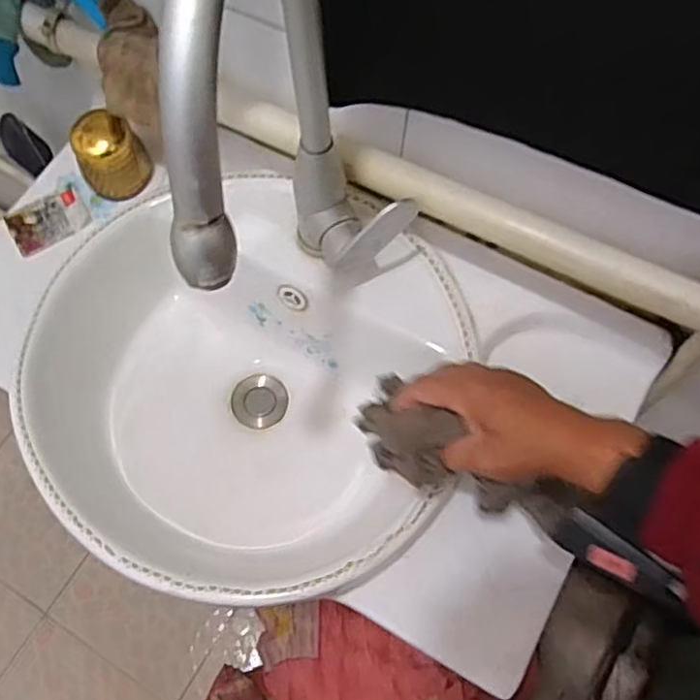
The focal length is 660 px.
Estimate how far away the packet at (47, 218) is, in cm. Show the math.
Endpoints: (11, 238), (83, 203)
True span ~ 8.5 cm
Span in the image = sqrt((83 - 11)**2 + (238 - 203)**2) = 80 px
Depth = focal length * true span / span in the image = 660 * 8.5 / 80 = 70.1 cm
